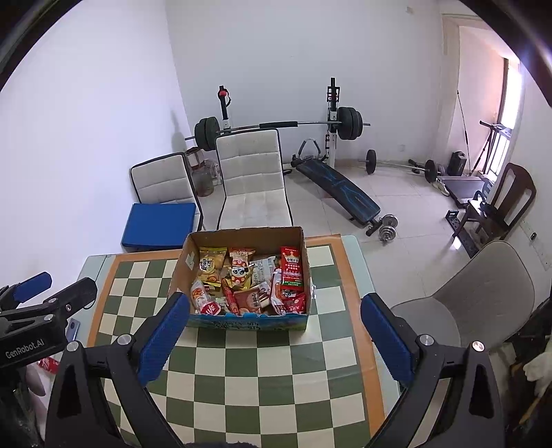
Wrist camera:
From where the picture was taken, pixel <290, 342> is about 0.5 metres away.
Pixel <230, 116> lies at roughly 1.9 metres from the camera.
Between pixel <197, 61> and pixel <216, 174>, the nearer to the camera turns out to be pixel <197, 61>.
Going straight from pixel <269, 157> to pixel <216, 174> covers 1.2 metres.
Depth comparison of pixel <272, 136> and pixel <365, 394>: the farther is pixel <272, 136>.
The distance from pixel <365, 394> to pixel <272, 136> is 1.3 metres.
Pixel <269, 157> has a depth from the camera of 1.2 metres.
Taking depth into account, pixel <197, 61> and pixel <290, 342> are 2.3 metres apart.
